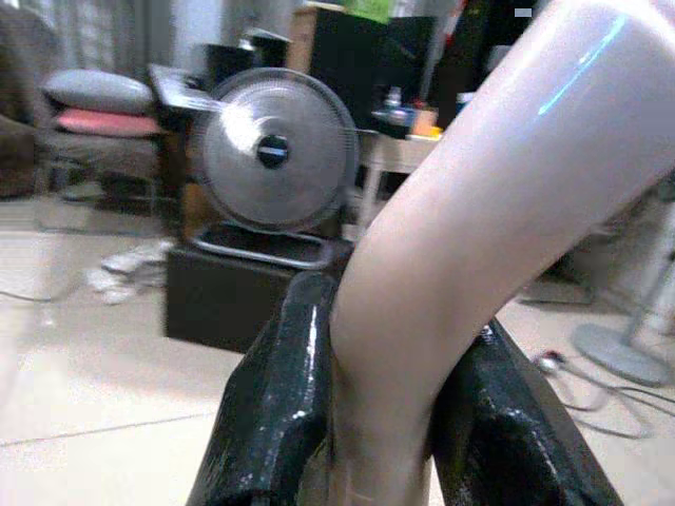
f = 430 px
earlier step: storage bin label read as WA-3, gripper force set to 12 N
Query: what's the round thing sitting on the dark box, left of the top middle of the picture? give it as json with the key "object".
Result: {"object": "fan"}
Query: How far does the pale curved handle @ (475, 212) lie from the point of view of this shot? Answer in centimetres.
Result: 6
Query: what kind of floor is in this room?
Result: it's a pale, shiny tiled floor.
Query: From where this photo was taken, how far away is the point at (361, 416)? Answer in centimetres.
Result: 7
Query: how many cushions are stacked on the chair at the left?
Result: there are two cushions on the chair.
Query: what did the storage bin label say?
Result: WA-3
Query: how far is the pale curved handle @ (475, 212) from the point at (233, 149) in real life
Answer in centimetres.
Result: 108
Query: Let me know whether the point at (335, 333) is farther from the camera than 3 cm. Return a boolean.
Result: true
